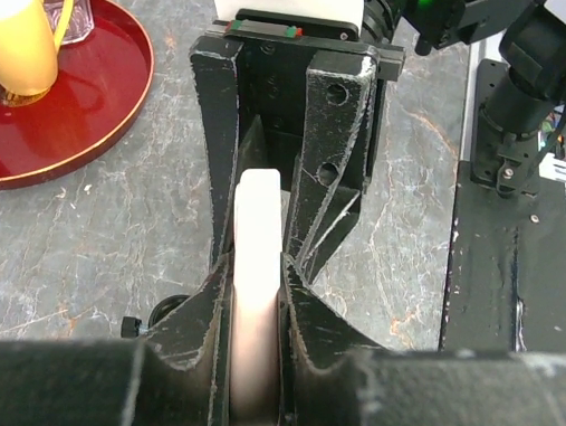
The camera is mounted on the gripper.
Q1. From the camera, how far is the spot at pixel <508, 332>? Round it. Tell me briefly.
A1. 0.39 meters, roughly.

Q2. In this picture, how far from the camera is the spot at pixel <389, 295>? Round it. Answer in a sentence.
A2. I'd say 0.39 meters.

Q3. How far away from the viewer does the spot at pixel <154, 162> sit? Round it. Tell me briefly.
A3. Approximately 0.44 meters.

